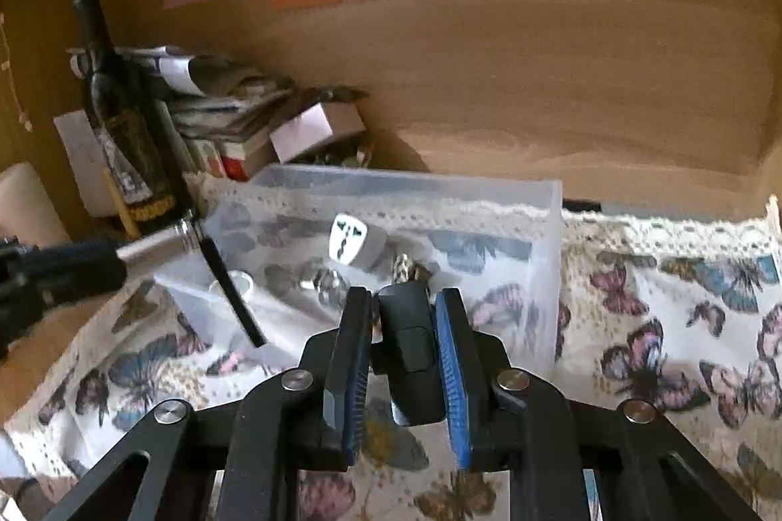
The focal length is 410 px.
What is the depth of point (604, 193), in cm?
39.3
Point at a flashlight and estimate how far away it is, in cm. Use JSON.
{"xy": [152, 248], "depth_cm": 15.9}
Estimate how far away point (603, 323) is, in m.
0.257
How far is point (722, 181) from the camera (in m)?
0.331
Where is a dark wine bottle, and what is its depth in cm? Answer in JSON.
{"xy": [122, 133], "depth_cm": 32.5}
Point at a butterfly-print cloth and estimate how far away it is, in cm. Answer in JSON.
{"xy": [678, 360], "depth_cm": 21.7}
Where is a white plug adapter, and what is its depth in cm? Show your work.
Pixel: (349, 240)
Edge pixels: (330, 233), (382, 254)
Size in the image = √((382 − 330)² + (254 − 233)²) = 56 px
Real size ≈ 4.6 cm
Distance from the camera = focal length × real size / size in the image = 410 × 4.6 / 56 = 33.7 cm
